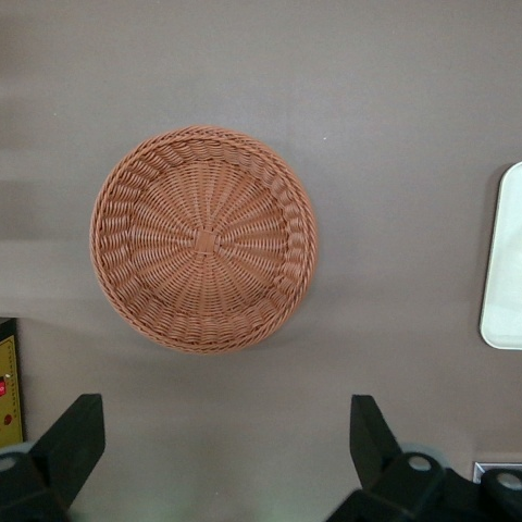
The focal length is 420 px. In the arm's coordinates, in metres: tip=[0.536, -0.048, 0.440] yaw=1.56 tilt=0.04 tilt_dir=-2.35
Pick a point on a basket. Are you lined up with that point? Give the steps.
Basket: pixel (202, 240)
Spot straight below the gripper: (259, 261)
Gap right in the image ≈ -0.078 m
Gap up in the image ≈ 0.029 m
Image right, in the arm's axes = (cos(yaw), sin(yaw)) = (cos(1.56), sin(1.56)) = (0.011, 1.000)
Image up, in the arm's axes = (-sin(yaw), cos(yaw)) = (-1.000, 0.011)
Move = gap right × image right + gap up × image up = -0.078 × (0.011, 1.000) + 0.029 × (-1.000, 0.011) = (-0.030, -0.078) m
Goal = tip + move = (0.536, -0.048) + (-0.030, -0.078) = (0.506, -0.126) m
Length of the move = √((-0.030)² + (-0.078)²) = 0.084 m
Lined up (within 0.02 m)? 0.084 ≥ 0.02, so no
